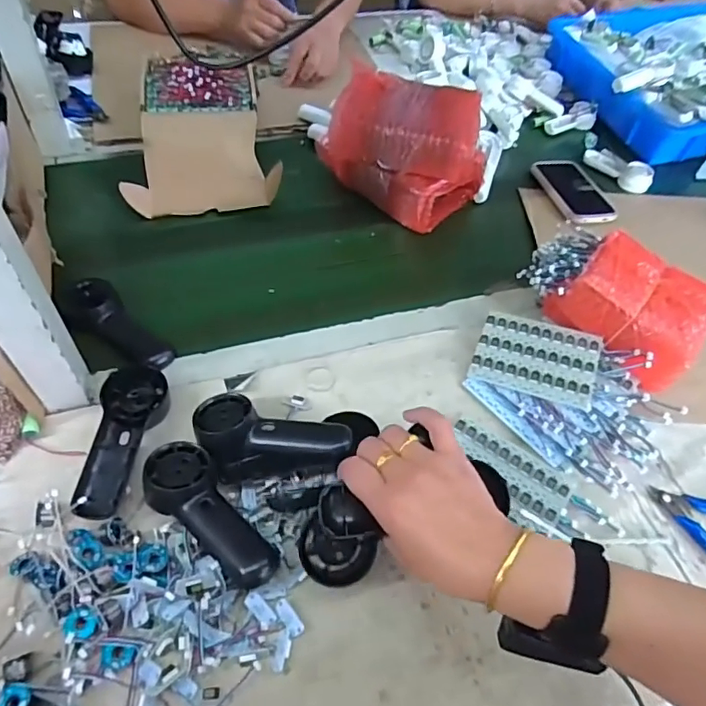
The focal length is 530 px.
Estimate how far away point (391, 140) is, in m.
0.663
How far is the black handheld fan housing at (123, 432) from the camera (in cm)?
50.0
